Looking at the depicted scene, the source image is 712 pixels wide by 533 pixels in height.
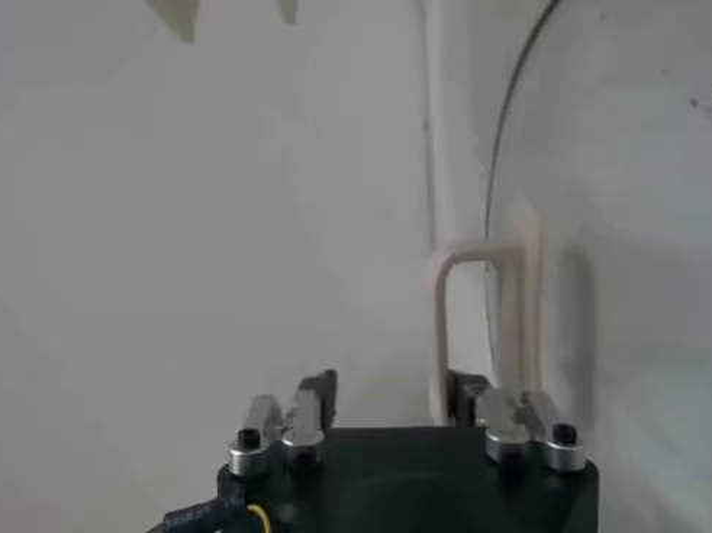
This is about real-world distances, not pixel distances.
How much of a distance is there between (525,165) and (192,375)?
1.751ft

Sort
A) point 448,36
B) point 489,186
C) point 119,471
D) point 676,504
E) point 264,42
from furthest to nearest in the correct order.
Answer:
1. point 119,471
2. point 264,42
3. point 448,36
4. point 489,186
5. point 676,504

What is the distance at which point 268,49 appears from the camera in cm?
56.5

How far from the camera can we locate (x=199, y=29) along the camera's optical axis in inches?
22.09

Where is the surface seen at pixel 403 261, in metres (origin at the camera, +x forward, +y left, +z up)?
(0.610, -0.061, 0.006)

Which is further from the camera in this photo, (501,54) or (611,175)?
(501,54)

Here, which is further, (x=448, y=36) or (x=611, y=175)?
(x=448, y=36)

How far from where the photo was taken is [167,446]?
674 mm

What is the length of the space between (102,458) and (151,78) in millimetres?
524

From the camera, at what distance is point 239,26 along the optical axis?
0.560 metres

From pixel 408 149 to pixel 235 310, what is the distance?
303 mm

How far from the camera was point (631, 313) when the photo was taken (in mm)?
185

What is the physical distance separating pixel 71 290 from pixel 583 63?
649mm

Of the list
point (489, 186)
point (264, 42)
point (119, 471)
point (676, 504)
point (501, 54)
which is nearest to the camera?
point (676, 504)

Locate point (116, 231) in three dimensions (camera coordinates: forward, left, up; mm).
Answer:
(614, 306, 45)

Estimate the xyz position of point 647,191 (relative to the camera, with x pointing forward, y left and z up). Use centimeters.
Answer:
(16.8, -10.5, 2.7)

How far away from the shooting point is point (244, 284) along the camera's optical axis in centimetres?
62.2

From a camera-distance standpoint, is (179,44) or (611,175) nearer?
(611,175)

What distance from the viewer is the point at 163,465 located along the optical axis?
680mm

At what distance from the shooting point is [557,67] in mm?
230

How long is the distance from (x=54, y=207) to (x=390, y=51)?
0.463 meters

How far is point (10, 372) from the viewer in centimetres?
65.8

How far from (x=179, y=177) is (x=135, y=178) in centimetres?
5.5
